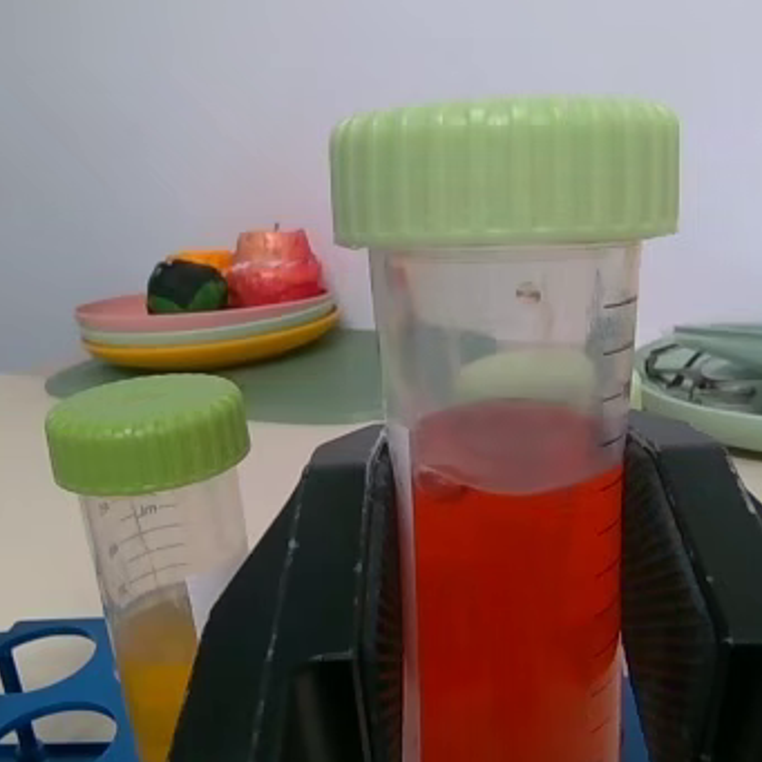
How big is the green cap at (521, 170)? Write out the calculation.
Physical span: about 2.9 cm
Edge pixels: (331, 176), (677, 166)
Apparent span = sqrt((677 - 331)^2 + (176 - 166)^2) = 346 px
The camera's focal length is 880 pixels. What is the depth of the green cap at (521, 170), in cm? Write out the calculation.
Depth = focal length * physical span / apparent span = 880 * 2.9 / 346 = 7.4 cm
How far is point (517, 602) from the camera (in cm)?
8.5
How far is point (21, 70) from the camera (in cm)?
81.2
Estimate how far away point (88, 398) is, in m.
0.154
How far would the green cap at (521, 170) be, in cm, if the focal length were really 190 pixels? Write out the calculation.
Depth = focal length * physical span / apparent span = 190 * 2.9 / 346 = 1.6 cm
